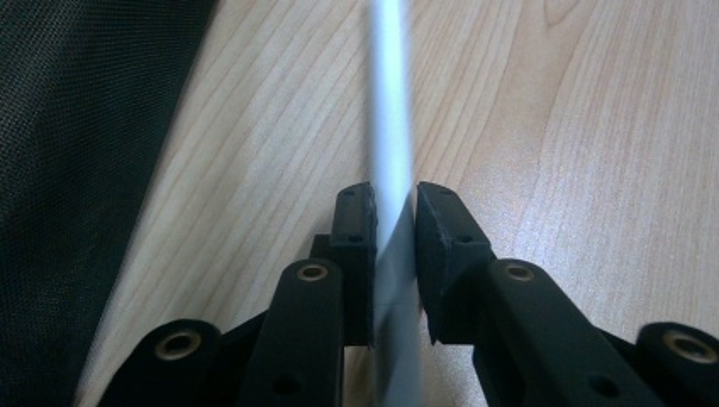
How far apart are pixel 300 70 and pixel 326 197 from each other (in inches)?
2.03

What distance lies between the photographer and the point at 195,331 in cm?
6.1

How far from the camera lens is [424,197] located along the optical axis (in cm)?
9.2

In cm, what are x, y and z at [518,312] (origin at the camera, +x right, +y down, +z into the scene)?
(2.6, 1.8, 6.1)

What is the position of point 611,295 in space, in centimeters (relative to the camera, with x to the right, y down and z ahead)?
(7.4, 2.7, 10.7)

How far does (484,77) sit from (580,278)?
0.076 m

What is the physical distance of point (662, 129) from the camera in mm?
127

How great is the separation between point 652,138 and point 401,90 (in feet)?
0.291

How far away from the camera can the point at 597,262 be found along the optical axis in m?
0.111

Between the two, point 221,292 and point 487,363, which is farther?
point 221,292

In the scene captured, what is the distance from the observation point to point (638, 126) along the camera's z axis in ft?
0.419

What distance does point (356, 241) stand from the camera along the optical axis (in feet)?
0.254

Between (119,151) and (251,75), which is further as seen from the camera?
(251,75)

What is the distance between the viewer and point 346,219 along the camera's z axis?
0.277 feet

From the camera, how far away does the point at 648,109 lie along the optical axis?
131 mm

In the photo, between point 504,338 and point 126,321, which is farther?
point 126,321

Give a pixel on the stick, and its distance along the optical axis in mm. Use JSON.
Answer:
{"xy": [390, 170], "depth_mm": 100}

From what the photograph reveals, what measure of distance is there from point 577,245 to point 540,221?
13mm
